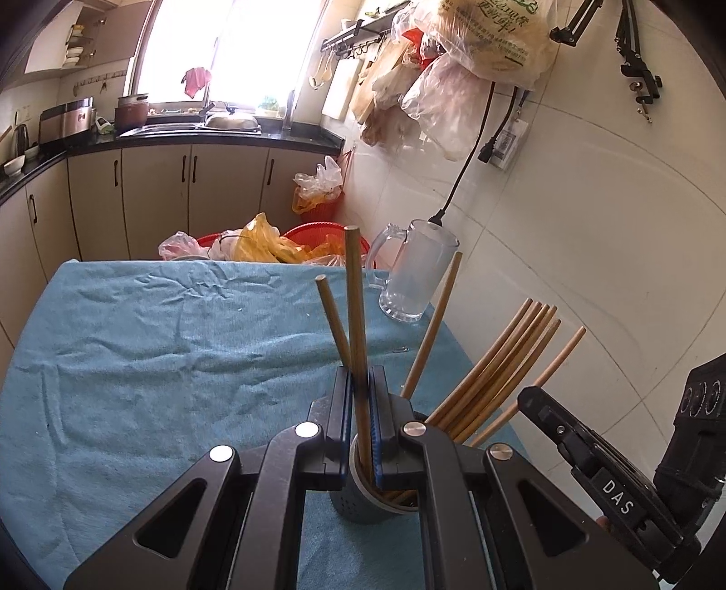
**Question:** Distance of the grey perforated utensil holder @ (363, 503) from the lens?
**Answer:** 16.2 cm

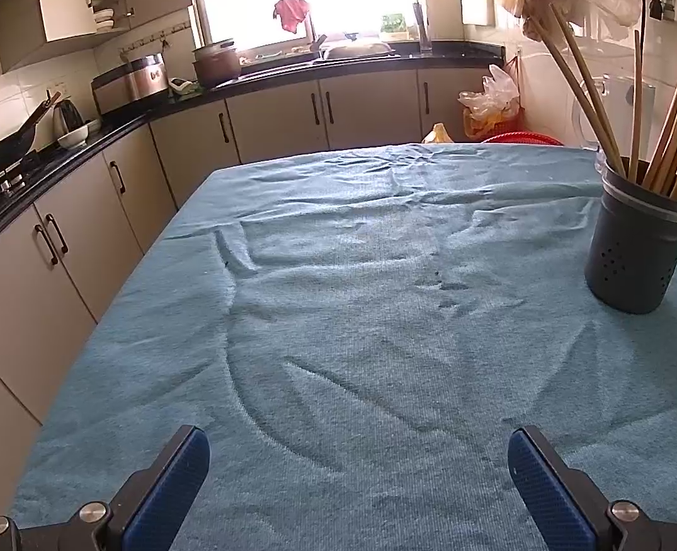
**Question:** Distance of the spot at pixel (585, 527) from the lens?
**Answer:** 5.5 cm

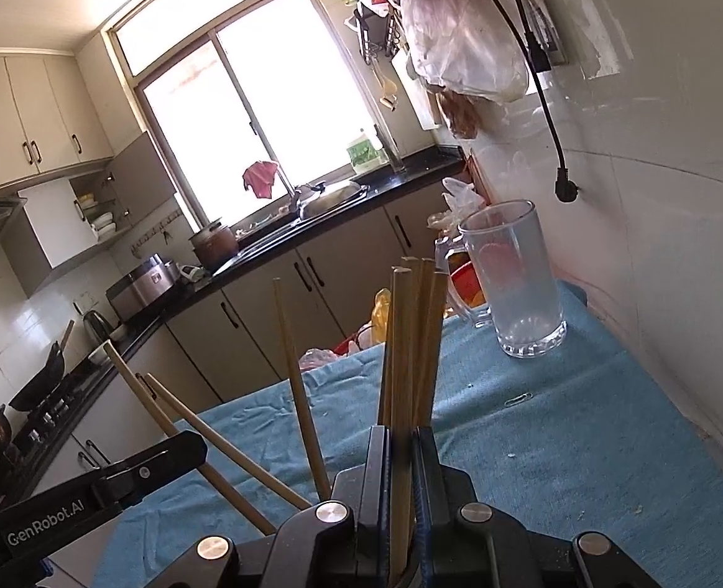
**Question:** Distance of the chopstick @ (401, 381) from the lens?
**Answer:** 11.3 cm

